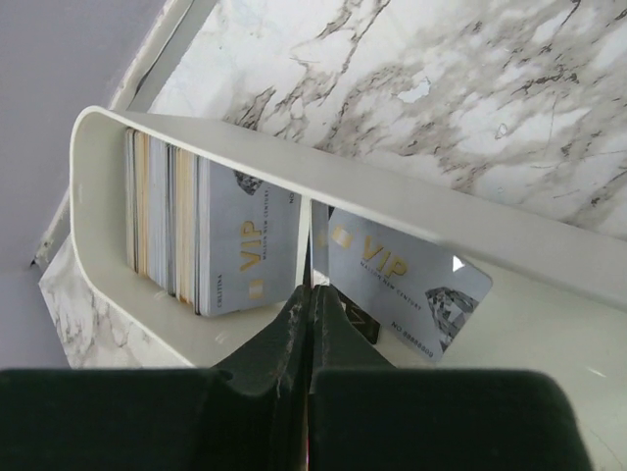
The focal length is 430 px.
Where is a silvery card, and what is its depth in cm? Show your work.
Location: (420, 289)
Endpoints: (329, 226), (465, 322)
Span in pixels = √((465 − 329)² + (322 − 226)²) = 166 px
Actual span ≈ 8.3 cm
Depth = focal length × actual span / span in pixels = 430 × 8.3 / 166 = 21.5 cm
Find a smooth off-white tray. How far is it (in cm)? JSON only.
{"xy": [619, 345], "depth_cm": 16.1}
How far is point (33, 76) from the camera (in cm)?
29.1
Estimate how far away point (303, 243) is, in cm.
24.3
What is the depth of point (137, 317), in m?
0.220
